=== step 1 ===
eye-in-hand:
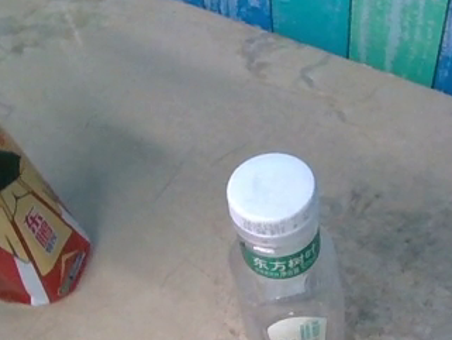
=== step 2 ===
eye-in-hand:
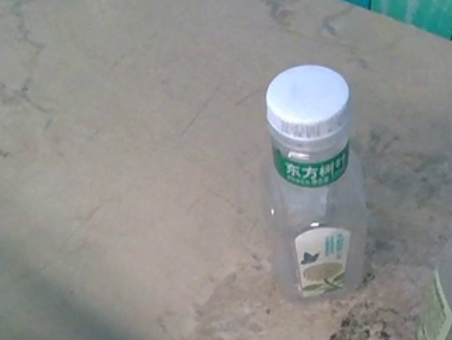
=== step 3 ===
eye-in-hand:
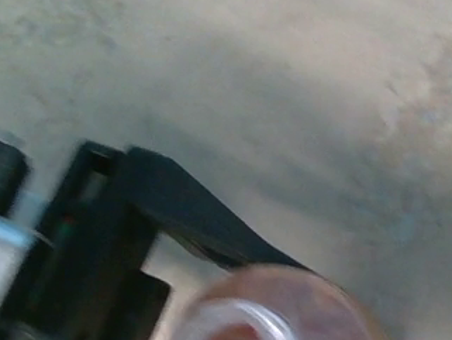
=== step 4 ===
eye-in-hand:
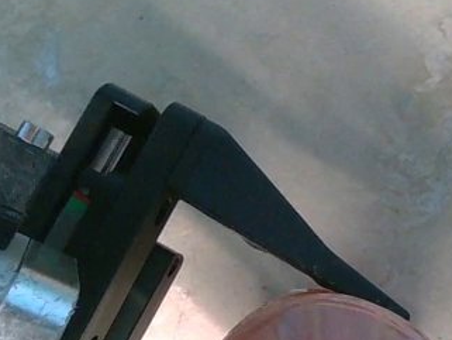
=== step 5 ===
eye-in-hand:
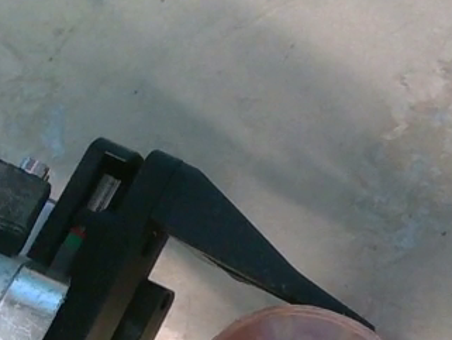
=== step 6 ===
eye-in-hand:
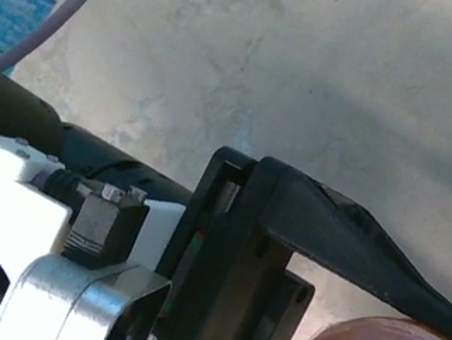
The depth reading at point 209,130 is 41.5 cm.
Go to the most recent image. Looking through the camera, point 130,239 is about 13.8 cm away.
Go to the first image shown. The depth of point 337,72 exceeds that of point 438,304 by 18.1 cm.
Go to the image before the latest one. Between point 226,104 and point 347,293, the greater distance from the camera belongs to point 226,104.
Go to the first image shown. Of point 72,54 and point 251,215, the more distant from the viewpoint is point 72,54.
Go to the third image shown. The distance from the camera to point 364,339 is 14.6 cm.
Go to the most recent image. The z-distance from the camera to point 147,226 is 16.7 cm.
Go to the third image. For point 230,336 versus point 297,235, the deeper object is point 297,235.
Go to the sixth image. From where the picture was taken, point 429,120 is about 30.5 cm away.
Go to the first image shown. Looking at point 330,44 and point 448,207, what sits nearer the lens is point 448,207.
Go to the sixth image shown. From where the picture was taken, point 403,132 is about 31.4 cm away.
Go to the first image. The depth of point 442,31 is 48.4 cm.
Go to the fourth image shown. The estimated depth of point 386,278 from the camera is 26.0 cm.
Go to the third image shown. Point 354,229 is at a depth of 30.7 cm.
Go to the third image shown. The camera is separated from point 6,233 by 12.4 cm.
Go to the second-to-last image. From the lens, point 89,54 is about 38.3 cm away.
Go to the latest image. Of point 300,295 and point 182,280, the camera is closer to point 182,280.
